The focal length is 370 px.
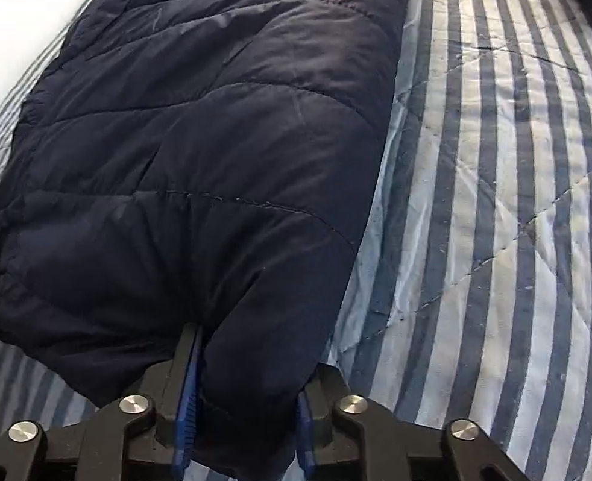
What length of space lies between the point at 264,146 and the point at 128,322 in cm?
8.7

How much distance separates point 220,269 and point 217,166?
0.120 ft

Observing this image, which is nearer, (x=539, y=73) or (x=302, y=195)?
(x=302, y=195)

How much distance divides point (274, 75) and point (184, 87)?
0.198 ft

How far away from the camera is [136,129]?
16.5cm

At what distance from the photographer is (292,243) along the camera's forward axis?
10.7cm

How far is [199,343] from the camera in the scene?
104 millimetres

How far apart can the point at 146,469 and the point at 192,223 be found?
0.082m

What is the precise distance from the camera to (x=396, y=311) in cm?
14.7

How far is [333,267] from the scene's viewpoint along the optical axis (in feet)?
0.366

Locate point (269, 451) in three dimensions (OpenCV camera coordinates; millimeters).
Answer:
(-6, 62, 98)

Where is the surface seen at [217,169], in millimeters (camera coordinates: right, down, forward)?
(-27, -25, 126)

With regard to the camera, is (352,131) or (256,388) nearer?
(256,388)

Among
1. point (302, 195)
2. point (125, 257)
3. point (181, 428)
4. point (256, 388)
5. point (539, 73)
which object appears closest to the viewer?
point (181, 428)

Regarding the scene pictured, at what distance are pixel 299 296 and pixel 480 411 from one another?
0.086 meters

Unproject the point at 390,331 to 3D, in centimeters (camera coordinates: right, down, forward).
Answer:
(3.9, 3.6, 14.4)

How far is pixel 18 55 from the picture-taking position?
1.344 feet

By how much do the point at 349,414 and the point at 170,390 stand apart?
0.041m

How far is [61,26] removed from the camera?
464 mm

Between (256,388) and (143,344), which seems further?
(143,344)

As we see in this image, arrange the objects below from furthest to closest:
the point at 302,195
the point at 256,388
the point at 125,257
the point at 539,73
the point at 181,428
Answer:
the point at 539,73
the point at 125,257
the point at 302,195
the point at 256,388
the point at 181,428

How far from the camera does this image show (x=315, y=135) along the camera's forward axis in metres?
0.120

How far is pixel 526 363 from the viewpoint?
120 mm
